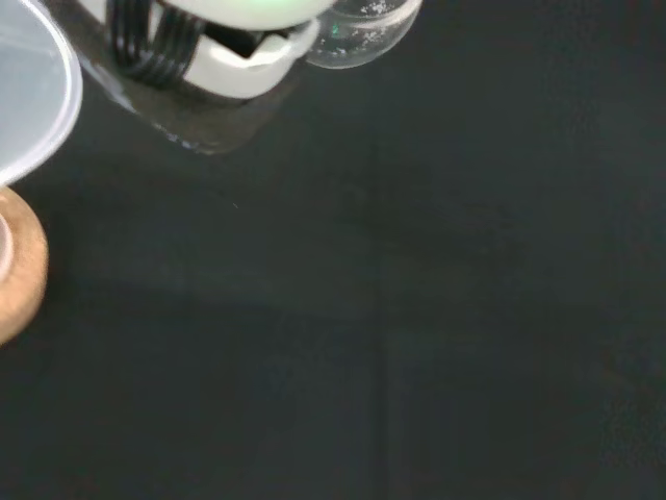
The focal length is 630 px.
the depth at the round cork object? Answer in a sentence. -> The camera's distance to the round cork object comes out to 0.292m.
